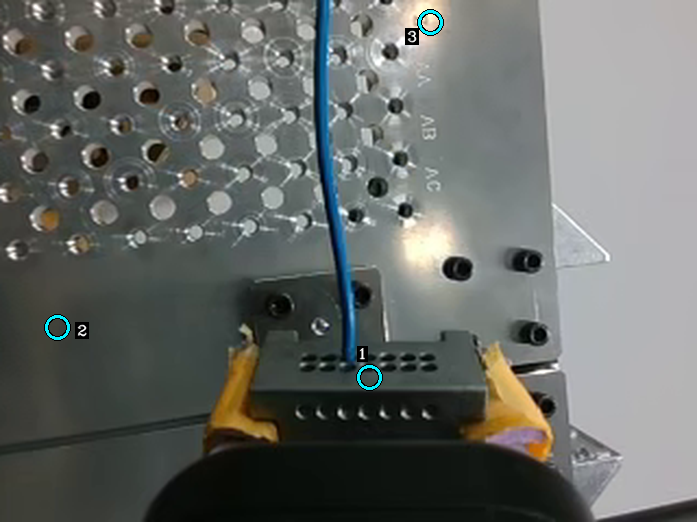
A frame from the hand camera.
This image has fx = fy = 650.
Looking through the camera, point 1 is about 11.5 cm away.
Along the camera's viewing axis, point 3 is 25.4 cm out.
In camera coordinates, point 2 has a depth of 23.5 cm.
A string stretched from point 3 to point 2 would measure 17.8 cm.
